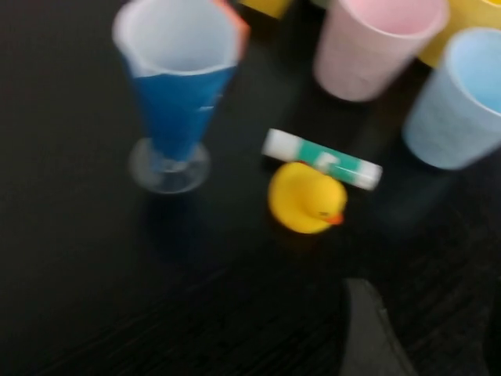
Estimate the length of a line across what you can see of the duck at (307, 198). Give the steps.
True size: about 4.3 cm
Edge pixels: (292, 229), (321, 172)
Size in pixels = sqrt((321 - 292)^2 + (229 - 172)^2) = 64 px
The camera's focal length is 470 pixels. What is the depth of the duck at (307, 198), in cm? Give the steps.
Distance from the camera = focal length * true size / size in pixels = 470 * 4.3 / 64 = 31.6 cm
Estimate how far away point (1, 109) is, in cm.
33.9
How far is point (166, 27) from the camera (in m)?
0.226
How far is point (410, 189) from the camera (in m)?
0.361
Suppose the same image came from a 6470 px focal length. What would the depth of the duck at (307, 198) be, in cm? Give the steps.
Distance from the camera = focal length * true size / size in pixels = 6470 * 4.3 / 64 = 434.7 cm
